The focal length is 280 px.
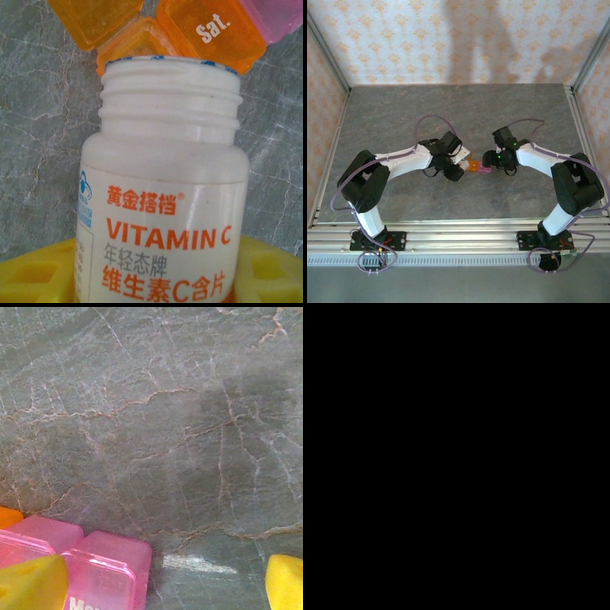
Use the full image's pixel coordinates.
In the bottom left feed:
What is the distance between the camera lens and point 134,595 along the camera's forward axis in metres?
0.094

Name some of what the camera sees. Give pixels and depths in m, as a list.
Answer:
- translucent orange-and-pink cell strip (105, 579): 0.093 m

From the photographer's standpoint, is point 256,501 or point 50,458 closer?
point 256,501

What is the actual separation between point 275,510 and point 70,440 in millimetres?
80

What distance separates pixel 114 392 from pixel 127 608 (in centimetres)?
7.4

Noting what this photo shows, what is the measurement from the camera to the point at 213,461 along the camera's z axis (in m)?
0.098

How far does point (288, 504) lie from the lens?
0.303ft

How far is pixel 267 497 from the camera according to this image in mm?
94

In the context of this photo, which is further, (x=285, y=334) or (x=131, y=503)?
(x=131, y=503)

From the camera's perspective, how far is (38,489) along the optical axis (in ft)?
0.397

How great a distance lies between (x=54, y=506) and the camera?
12.0 centimetres

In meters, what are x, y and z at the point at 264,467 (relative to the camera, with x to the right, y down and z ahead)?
(0.038, 0.003, 0.093)

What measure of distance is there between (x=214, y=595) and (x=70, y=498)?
0.068m

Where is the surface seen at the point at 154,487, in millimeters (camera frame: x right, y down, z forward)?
(1, 11, 106)

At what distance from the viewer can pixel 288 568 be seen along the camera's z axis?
0.077 m

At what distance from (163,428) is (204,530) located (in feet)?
0.130

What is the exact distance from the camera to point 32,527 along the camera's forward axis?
110 millimetres
